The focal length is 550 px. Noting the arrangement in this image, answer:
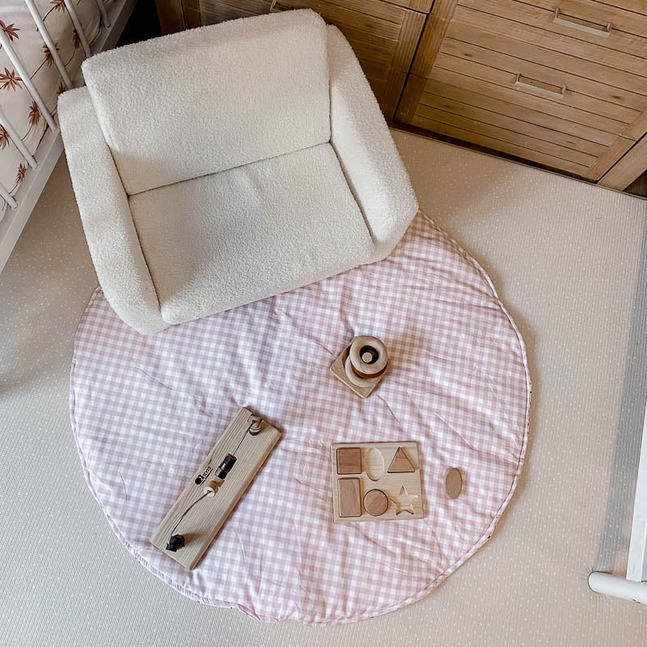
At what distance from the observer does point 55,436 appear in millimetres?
1445

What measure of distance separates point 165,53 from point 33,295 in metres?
0.78

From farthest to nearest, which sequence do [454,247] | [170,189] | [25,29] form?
[454,247] → [170,189] → [25,29]

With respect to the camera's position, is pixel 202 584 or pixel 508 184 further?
pixel 508 184

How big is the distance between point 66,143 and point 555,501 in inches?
59.7

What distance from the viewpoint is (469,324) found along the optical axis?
1.52m

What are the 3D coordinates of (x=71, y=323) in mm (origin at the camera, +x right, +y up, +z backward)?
(-698, -1, -1518)

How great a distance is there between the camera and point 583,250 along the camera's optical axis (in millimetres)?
1709

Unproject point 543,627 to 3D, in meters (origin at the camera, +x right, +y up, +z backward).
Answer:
(0.57, -0.79, -1.42)

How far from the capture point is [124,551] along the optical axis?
1388 mm

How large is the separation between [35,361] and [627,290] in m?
1.75

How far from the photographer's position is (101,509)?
141cm

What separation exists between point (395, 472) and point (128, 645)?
30.6 inches

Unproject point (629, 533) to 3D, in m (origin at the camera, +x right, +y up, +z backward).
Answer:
(0.84, -0.57, -1.50)

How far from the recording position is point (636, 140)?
1517 mm

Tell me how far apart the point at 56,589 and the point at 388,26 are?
64.4 inches

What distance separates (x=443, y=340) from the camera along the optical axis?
150 cm

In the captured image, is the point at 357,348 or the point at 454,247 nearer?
the point at 357,348

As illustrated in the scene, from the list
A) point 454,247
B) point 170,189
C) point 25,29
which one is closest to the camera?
point 25,29

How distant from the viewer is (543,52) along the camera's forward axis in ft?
4.33

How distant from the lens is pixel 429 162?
1747 millimetres

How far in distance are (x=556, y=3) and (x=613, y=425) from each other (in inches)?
43.7

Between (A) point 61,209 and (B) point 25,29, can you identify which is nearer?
(B) point 25,29
